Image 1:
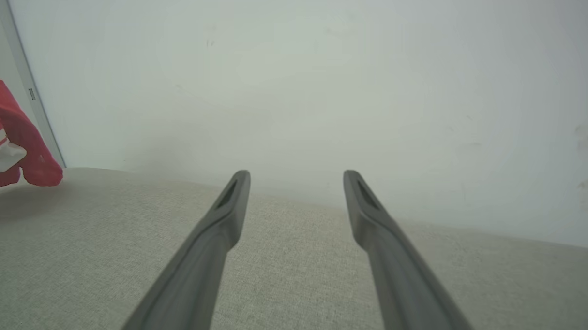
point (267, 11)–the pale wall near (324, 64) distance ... 154 mm.
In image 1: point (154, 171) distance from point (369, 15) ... 699 mm.
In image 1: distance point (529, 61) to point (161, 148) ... 834 mm.
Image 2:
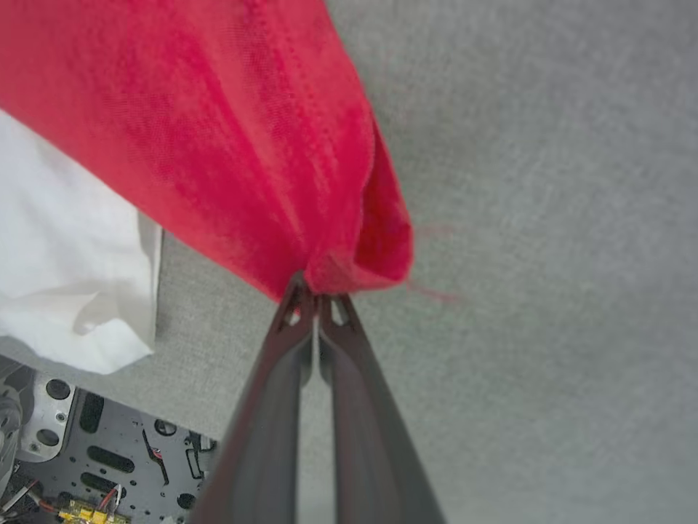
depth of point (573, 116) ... 112 mm.
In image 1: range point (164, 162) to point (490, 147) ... 793 mm.
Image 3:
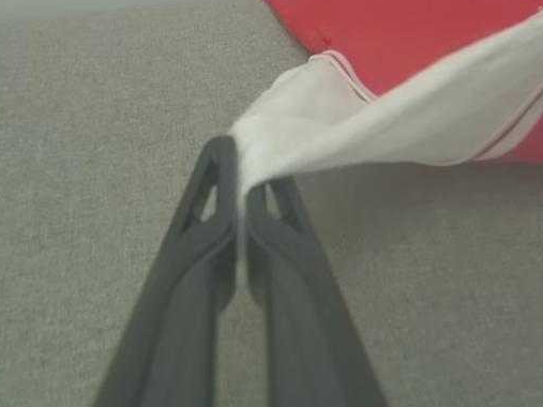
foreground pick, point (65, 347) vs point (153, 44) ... Point (65, 347).
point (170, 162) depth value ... 247 mm.
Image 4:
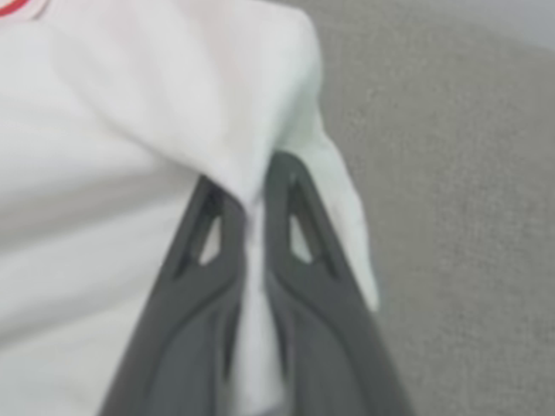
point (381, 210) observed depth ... 324 mm.
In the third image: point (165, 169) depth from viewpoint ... 244 mm.
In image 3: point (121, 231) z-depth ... 223 mm.
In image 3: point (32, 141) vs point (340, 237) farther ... Point (32, 141).
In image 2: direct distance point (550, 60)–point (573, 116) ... 18 mm.
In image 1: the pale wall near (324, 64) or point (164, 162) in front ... The pale wall near (324, 64).
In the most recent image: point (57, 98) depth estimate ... 118 mm.
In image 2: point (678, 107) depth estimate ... 114 mm.
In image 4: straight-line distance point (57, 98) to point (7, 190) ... 18 mm.
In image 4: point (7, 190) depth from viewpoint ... 117 mm.
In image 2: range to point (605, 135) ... 115 mm.
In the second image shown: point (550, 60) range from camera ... 107 mm.
